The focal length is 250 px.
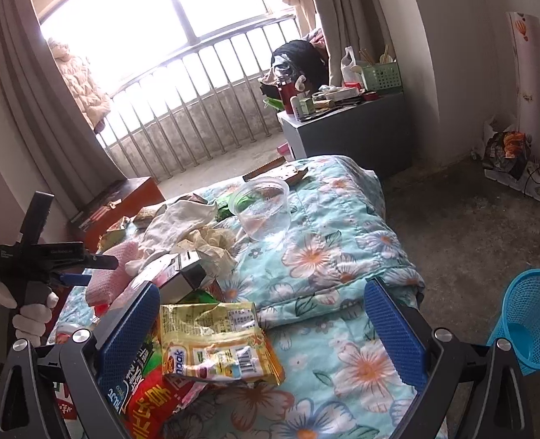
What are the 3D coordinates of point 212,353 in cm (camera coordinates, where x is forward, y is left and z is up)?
(18.5, 4.6, -11.1)

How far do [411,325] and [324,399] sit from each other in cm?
14.8

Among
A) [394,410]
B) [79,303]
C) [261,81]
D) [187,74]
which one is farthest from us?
[187,74]

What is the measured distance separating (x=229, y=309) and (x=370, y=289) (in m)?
0.162

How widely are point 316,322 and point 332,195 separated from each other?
0.643 ft

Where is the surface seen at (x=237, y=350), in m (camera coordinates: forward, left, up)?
(0.192, 0.026, -0.110)

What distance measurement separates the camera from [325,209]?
13.65 inches

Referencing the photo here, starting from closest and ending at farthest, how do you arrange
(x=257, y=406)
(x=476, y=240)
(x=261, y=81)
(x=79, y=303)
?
(x=257, y=406) < (x=79, y=303) < (x=476, y=240) < (x=261, y=81)

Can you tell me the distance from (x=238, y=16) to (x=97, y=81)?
1389 millimetres

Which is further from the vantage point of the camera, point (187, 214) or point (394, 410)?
point (187, 214)

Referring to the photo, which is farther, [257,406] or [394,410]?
[257,406]

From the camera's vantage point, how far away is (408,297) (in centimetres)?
22.3

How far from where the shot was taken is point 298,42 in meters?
1.366

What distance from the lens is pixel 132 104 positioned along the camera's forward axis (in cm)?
192.0

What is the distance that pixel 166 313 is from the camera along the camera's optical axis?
21.1cm

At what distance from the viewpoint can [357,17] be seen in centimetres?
94.6

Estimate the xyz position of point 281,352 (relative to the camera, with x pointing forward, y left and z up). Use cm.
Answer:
(22.0, -1.2, -12.8)

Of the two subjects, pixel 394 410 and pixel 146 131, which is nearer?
pixel 394 410

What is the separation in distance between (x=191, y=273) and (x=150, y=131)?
2.315 metres

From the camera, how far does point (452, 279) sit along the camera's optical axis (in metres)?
0.657

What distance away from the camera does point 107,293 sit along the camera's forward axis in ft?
0.844

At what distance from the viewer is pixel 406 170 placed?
1.173m

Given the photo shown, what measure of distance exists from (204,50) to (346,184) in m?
2.100
